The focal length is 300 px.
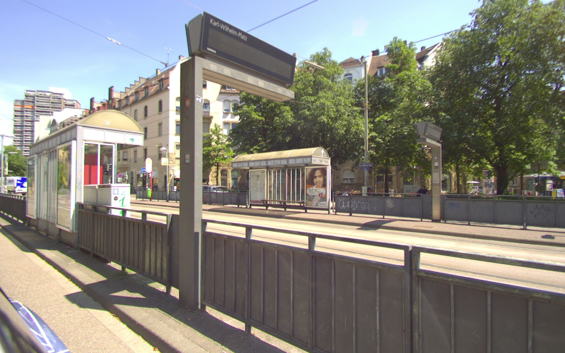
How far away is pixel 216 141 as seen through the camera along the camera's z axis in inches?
1788

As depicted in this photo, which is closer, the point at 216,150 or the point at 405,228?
the point at 405,228

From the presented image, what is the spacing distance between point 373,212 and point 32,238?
1102 cm

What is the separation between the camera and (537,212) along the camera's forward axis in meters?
8.84

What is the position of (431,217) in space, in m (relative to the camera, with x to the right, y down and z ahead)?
(5.23, 1.41, 10.71)

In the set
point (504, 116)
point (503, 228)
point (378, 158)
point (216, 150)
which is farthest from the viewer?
point (216, 150)

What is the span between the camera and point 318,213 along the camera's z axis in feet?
47.1

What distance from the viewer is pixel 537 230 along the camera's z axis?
8774 mm

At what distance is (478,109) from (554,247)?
11621mm

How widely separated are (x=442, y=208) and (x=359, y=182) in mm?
32754

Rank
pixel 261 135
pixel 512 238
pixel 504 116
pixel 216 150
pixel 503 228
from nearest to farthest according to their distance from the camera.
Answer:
pixel 512 238 → pixel 503 228 → pixel 504 116 → pixel 261 135 → pixel 216 150

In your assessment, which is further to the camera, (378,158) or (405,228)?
(378,158)

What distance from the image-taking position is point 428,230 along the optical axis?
8.97m

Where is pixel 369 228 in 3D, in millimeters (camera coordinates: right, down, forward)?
(2876, 1680, 10001)

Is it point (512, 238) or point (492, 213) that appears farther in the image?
point (492, 213)

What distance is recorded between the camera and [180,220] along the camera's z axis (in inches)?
502

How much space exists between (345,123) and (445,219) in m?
15.0

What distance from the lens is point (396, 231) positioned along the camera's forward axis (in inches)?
372

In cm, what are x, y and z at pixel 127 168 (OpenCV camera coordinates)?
(-2731, -133, 5252)

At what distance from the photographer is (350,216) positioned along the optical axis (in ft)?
41.8

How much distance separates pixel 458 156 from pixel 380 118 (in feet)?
23.2

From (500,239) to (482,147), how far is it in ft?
39.9

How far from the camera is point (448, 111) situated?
18.7 m
